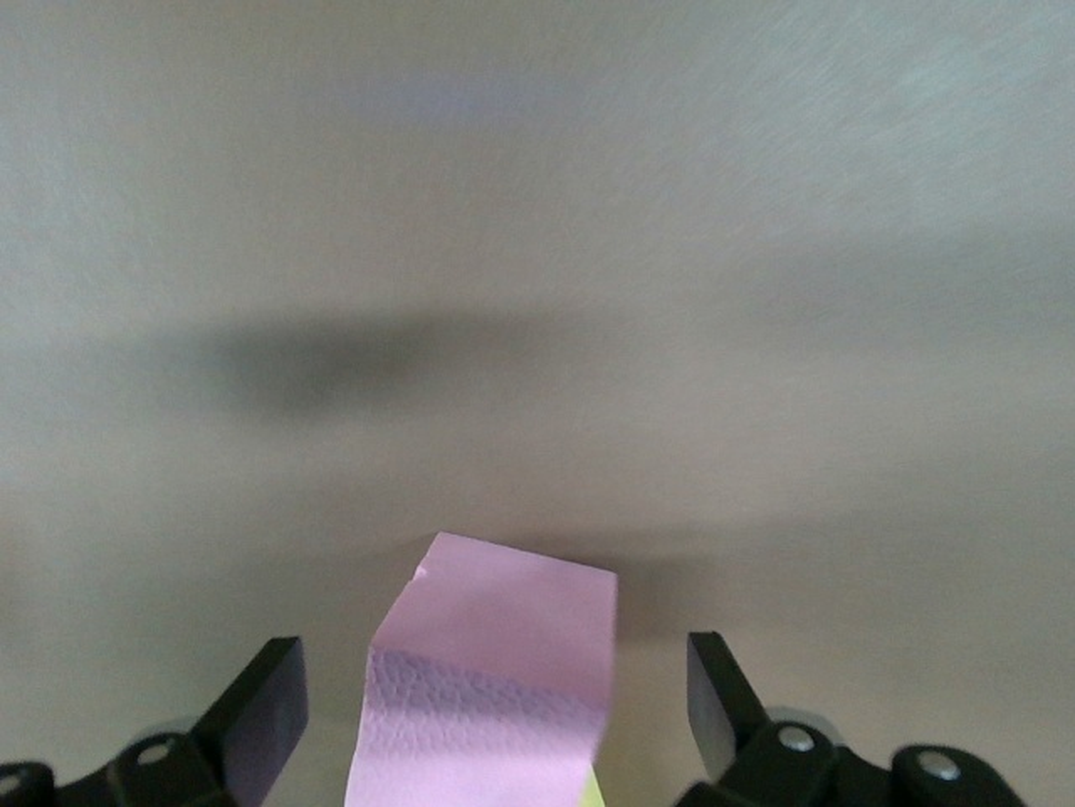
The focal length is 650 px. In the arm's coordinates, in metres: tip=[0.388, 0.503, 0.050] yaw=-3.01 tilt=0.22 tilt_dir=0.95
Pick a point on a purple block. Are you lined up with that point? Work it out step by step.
Purple block: pixel (487, 701)
Going straight down, the gripper lands at: (498, 642)
Offset right in the image ~ 0.001 m
Offset up in the image ~ 0.000 m
Image right, in the arm's axes = (cos(yaw), sin(yaw)) = (cos(-3.01), sin(-3.01)) = (-0.991, -0.131)
Image up, in the arm's axes = (-sin(yaw), cos(yaw)) = (0.131, -0.991)
Move = offset right * image right + offset up * image up = 0.001 * (-0.991, -0.131) + 0.000 * (0.131, -0.991) = (-0.001, 0.000) m
Target = tip + move = (0.388, 0.503) + (-0.001, 0.000) = (0.387, 0.503) m
Length of the move = sqrt((-0.001)**2 + 0.000**2) = 0.001 m
Lined up (within 0.02 m)? 0.001 < 0.02, so yes
